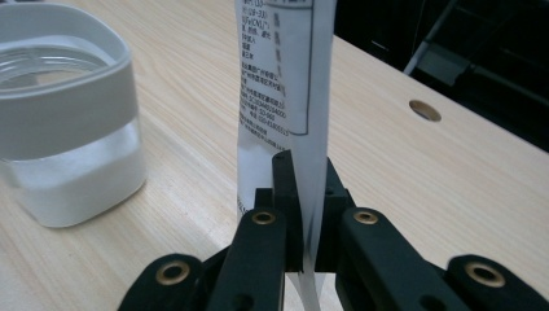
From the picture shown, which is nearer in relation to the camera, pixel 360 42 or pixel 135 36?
pixel 135 36

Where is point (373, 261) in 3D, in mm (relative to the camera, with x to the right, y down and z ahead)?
(20, 22, 57)

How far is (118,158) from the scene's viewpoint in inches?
6.56

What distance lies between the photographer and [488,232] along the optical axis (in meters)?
0.265

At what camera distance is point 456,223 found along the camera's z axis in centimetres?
26.3

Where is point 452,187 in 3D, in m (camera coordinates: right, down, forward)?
(0.191, 0.034, 0.299)

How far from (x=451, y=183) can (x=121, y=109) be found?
0.319 metres

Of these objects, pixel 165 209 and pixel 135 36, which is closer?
pixel 165 209

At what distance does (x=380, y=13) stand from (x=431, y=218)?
5.841ft

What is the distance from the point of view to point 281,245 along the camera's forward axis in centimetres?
6.2

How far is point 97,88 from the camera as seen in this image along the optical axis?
127mm

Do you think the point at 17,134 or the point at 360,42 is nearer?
the point at 17,134

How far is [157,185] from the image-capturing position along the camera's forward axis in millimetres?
212

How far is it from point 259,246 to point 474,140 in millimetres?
423

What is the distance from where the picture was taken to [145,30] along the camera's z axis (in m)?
0.362

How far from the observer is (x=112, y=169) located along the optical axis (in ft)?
0.546

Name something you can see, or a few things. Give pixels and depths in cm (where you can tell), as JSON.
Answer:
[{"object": "container", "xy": [64, 117], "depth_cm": 12.2}, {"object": "packet", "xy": [285, 83]}]

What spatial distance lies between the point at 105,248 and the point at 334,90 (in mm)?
312
